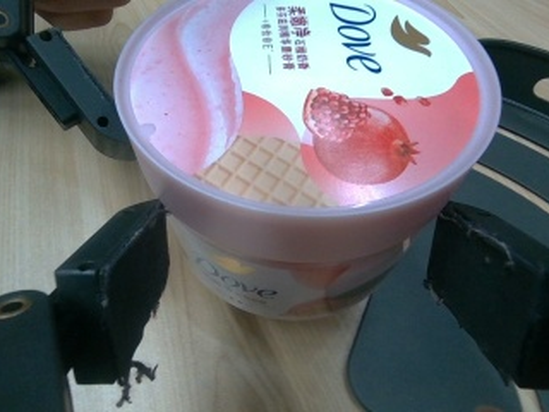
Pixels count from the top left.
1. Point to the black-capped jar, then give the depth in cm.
I can't see the black-capped jar here.
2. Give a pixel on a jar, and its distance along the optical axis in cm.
(302, 121), 7 centimetres
